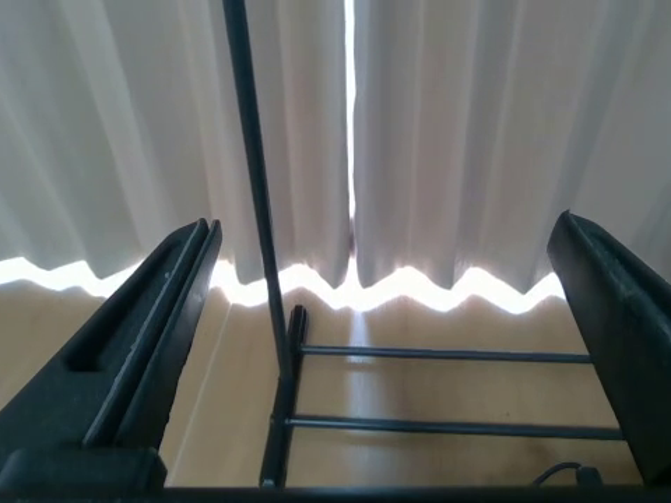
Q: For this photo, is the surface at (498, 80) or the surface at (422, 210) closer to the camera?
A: the surface at (498, 80)
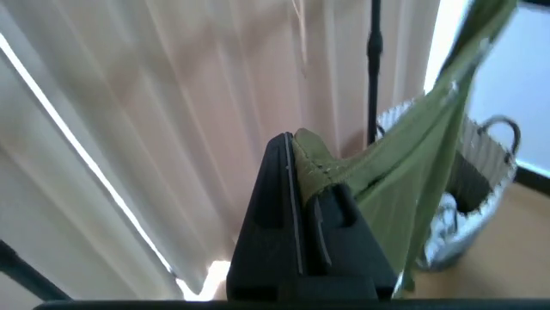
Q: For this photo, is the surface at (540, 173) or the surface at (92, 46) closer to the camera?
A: the surface at (92, 46)
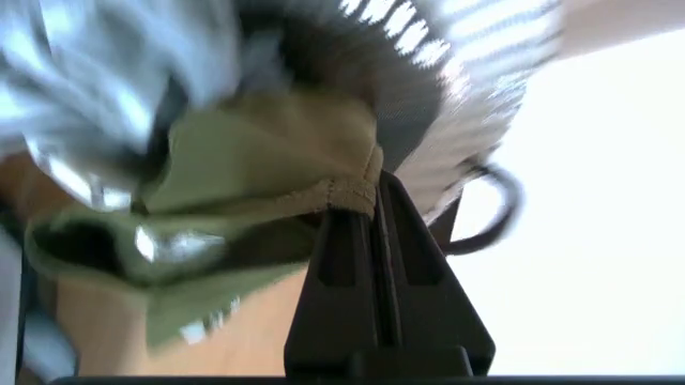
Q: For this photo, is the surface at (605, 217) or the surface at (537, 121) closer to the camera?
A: the surface at (605, 217)
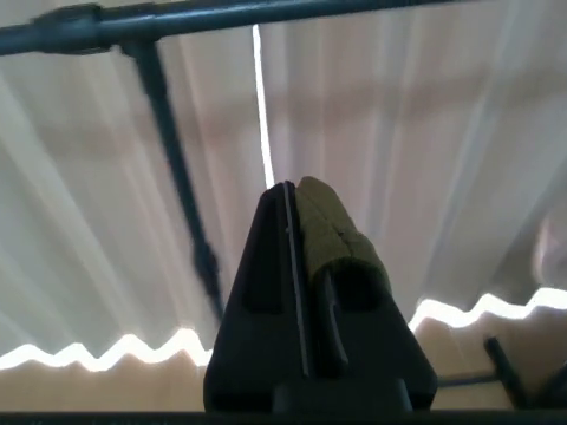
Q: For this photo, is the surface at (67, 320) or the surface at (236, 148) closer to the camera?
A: the surface at (236, 148)
